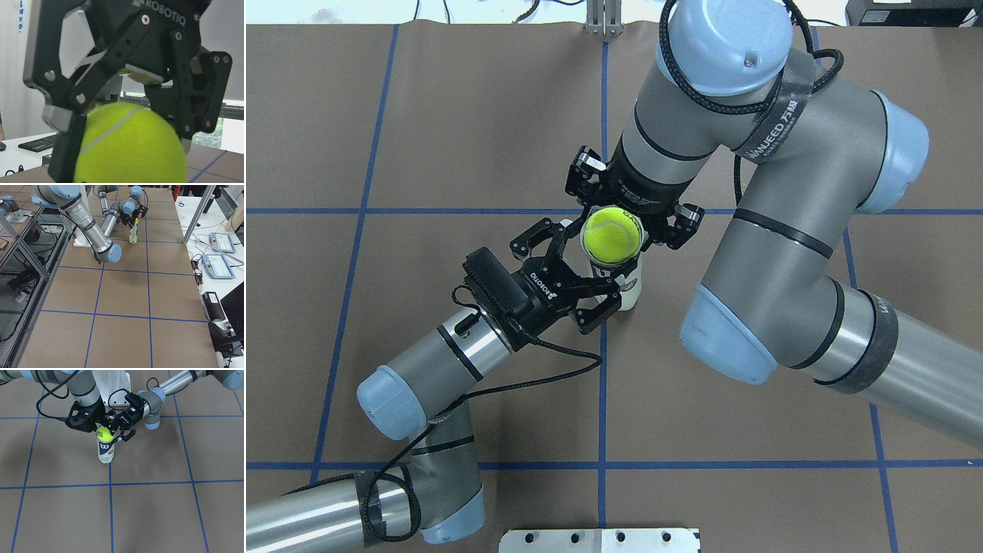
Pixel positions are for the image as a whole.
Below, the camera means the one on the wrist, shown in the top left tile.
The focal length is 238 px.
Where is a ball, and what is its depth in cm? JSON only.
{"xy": [127, 166], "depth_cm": 11.6}
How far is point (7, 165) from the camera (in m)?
1.047
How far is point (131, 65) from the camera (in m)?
0.143
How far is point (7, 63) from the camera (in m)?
2.740
